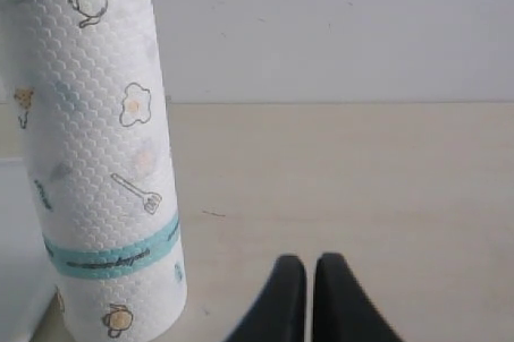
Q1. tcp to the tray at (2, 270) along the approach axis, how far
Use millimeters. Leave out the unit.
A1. 275

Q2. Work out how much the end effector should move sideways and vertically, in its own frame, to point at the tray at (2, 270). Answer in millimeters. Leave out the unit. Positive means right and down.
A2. (-237, 170)

